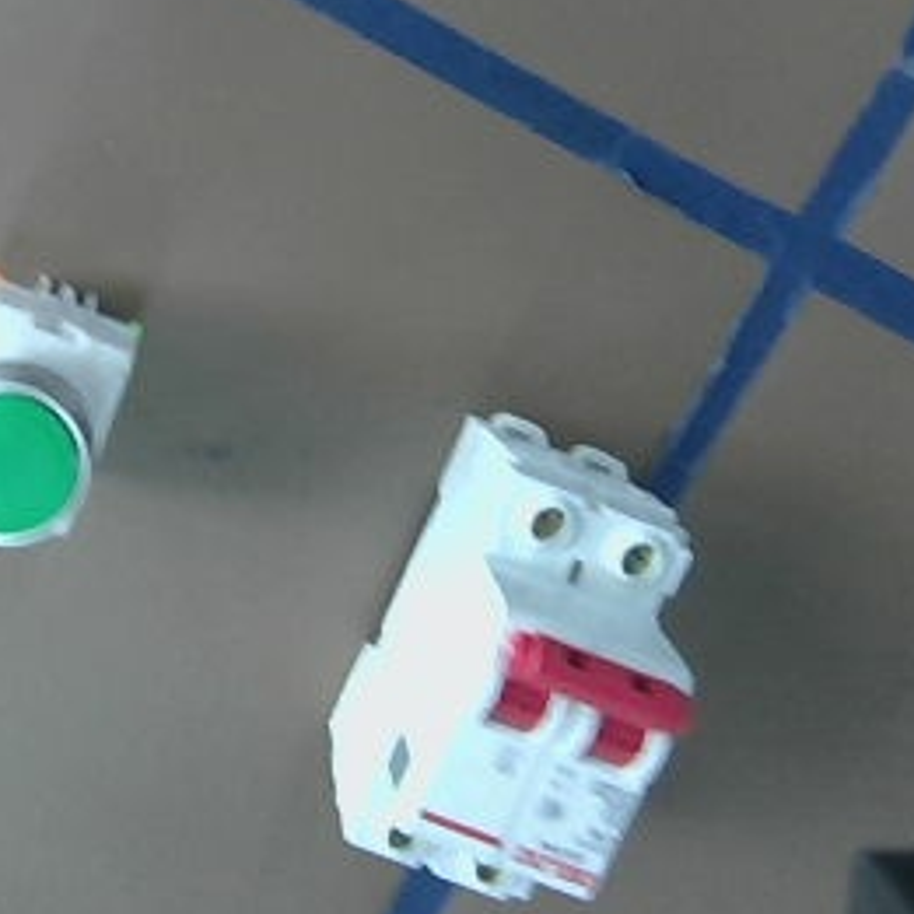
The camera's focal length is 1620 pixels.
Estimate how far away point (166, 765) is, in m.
0.339
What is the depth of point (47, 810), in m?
0.341
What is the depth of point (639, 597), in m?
0.289
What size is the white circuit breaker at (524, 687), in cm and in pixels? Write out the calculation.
Physical span: about 8.2 cm
Opposite edges: (439, 875), (624, 470)
Span in pixels = sqrt((624 - 439)^2 + (875 - 470)^2) = 445 px
